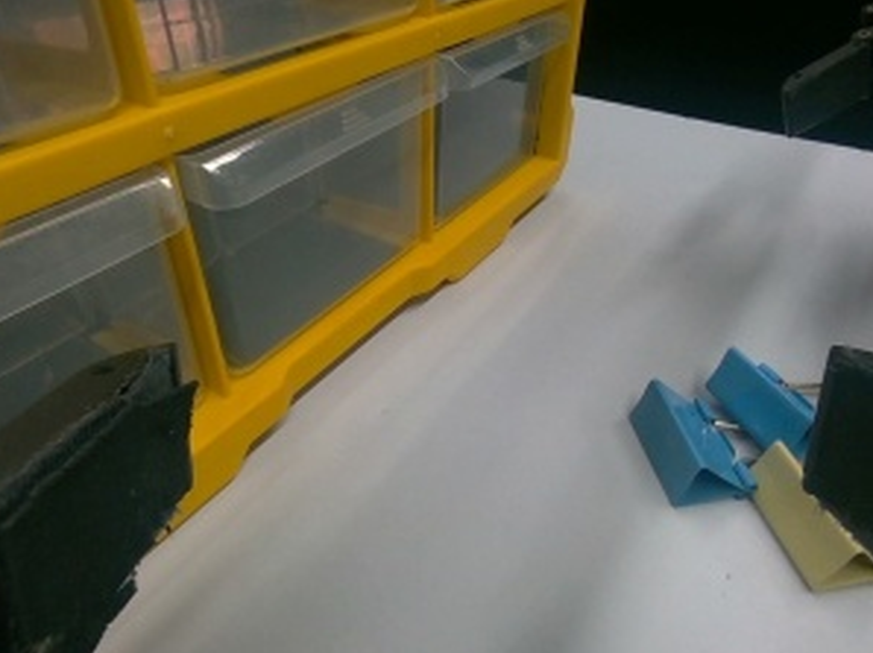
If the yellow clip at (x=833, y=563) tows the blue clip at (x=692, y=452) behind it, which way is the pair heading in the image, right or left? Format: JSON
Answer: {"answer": "right"}
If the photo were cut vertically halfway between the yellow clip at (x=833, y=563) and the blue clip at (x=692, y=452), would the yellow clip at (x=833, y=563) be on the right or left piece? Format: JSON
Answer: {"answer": "right"}
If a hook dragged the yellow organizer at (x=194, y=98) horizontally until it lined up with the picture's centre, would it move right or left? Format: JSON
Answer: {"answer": "right"}
